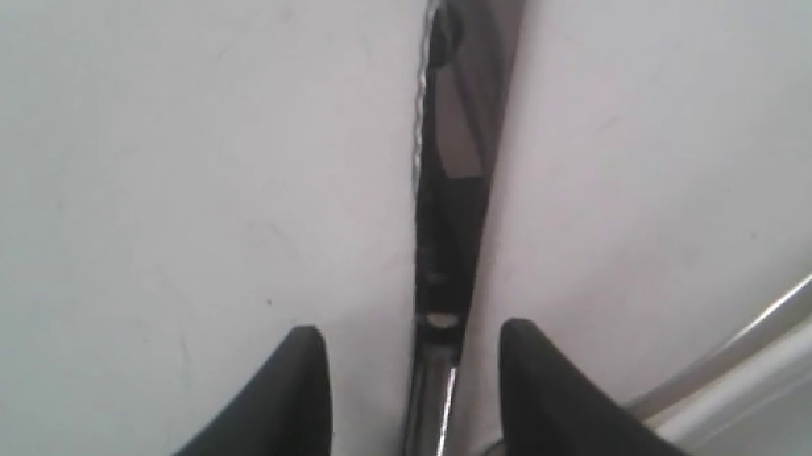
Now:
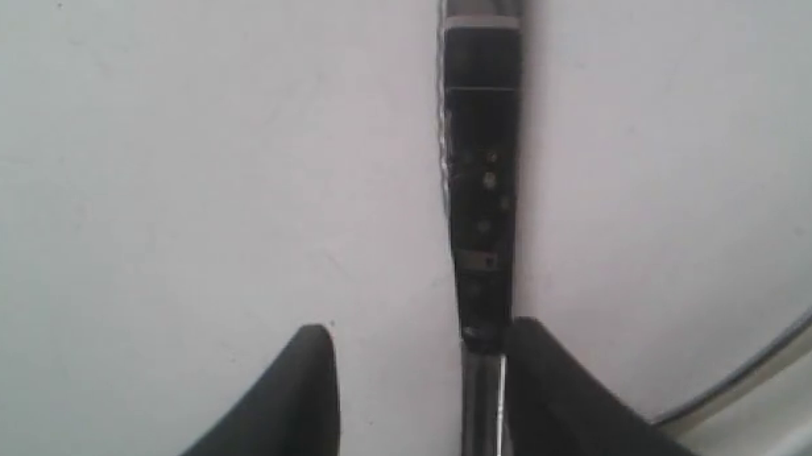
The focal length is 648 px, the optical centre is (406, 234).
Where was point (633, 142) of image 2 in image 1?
[611, 133]
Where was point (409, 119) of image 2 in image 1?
[380, 80]
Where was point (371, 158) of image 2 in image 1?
[332, 120]
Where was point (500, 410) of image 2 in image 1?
[445, 402]
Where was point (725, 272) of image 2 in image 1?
[683, 272]
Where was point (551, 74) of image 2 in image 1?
[538, 50]
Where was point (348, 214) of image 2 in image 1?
[301, 180]
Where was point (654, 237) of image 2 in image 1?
[620, 233]
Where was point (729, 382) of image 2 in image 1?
[672, 382]
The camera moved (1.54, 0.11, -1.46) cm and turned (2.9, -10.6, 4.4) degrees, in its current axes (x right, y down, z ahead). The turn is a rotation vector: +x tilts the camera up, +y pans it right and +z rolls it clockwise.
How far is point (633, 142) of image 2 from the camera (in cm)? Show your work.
Match in image 1: (611, 133)
Lens distortion: small
Without the rotation = (611, 133) rotated by (-2.9, 10.6, -4.4) degrees = (742, 138)
Parallax in x = 742 - 633 = 109 px
Pixels from centre = 742 - 406 = 336 px
Depth = (focal length * move right - pixels from centre * move ahead) / parallax = (648 * 1.54 - 336 * (-1.46)) / 109 = (997.92 - (-490.56)) / 109 = 1488.48 / 109 = 13.7 cm
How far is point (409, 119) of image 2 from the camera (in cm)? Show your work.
Match in image 1: (380, 80)
Lens distortion: small
Without the rotation = (380, 80) rotated by (-2.9, 10.6, -4.4) degrees = (490, 111)
Parallax in x = 490 - 409 = 81 px
Pixels from centre = 490 - 406 = 84 px
Depth = (focal length * move right - pixels from centre * move ahead) / parallax = (648 * 1.54 - 84 * (-1.46)) / 81 = (997.92 - (-122.64)) / 81 = 1120.56 / 81 = 13.8 cm
